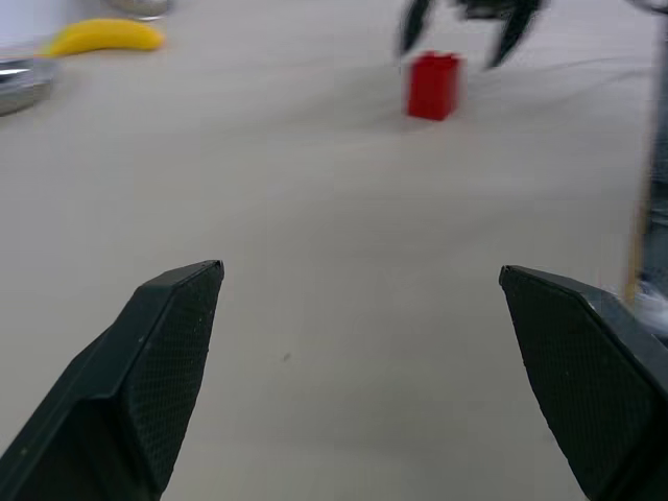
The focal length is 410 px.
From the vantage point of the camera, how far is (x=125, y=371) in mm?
58

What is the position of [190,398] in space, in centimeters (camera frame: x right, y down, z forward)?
(-2.7, 2.8, 7.8)

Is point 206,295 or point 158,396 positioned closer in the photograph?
point 158,396

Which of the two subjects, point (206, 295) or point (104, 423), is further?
point (206, 295)

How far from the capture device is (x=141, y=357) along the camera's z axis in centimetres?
6.1

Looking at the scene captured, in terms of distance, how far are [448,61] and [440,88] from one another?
0.020 meters

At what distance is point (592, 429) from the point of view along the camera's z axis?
0.067m

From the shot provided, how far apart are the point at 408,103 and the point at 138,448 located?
320mm

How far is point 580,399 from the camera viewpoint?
70 mm

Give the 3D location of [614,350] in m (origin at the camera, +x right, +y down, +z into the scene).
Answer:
(0.044, 0.015, 0.063)

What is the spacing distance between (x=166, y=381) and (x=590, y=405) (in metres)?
0.070

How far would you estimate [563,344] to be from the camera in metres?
0.075

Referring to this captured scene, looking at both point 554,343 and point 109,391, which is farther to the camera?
point 554,343

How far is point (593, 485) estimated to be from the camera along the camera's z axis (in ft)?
0.217

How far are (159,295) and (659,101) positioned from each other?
38.9cm

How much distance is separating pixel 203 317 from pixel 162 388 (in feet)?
0.070

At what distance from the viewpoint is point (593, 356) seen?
67mm

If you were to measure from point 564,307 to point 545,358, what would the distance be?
12 mm

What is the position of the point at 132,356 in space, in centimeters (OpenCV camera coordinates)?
(-3.0, 1.5, 6.0)

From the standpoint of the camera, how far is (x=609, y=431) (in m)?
0.063

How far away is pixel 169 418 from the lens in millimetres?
69
